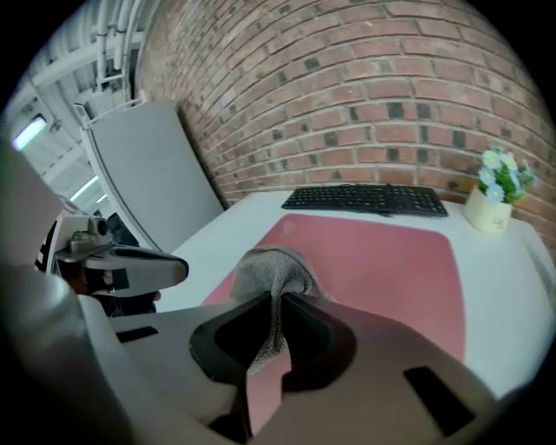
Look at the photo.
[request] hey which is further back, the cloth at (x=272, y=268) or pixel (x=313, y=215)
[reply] pixel (x=313, y=215)
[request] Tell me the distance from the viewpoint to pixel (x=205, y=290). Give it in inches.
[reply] about 9.4 in
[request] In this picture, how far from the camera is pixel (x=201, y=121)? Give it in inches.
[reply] about 21.5 in
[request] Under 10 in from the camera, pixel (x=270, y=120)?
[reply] no
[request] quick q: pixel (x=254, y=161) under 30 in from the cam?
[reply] yes
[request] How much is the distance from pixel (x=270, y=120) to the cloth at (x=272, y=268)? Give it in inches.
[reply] about 19.8 in
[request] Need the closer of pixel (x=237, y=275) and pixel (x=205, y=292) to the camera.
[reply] pixel (x=237, y=275)
